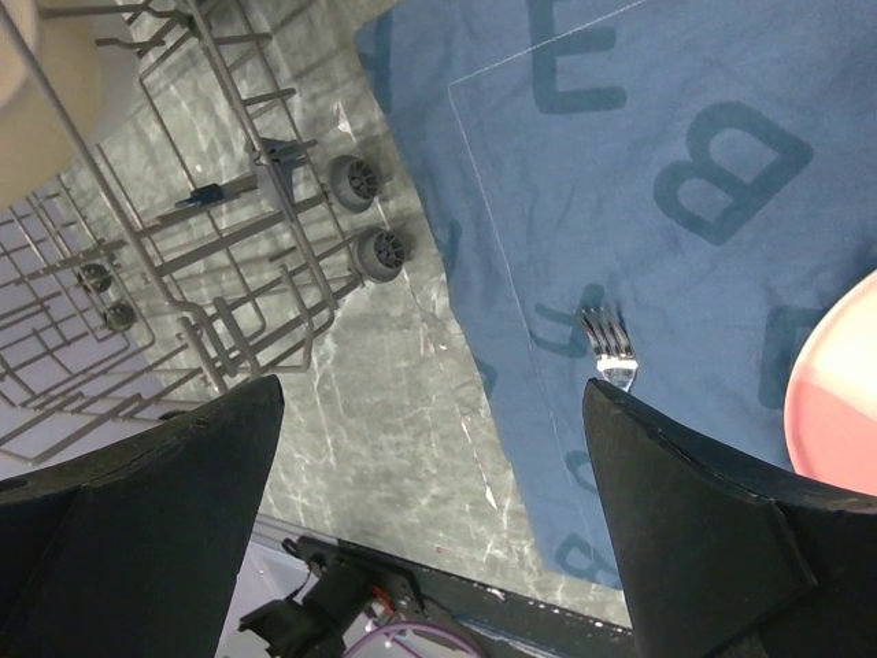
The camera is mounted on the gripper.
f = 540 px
**Question:** From fingertips to the fork at x=610, y=342, what's the distance (cm)? Number only.
**Answer:** 17.6

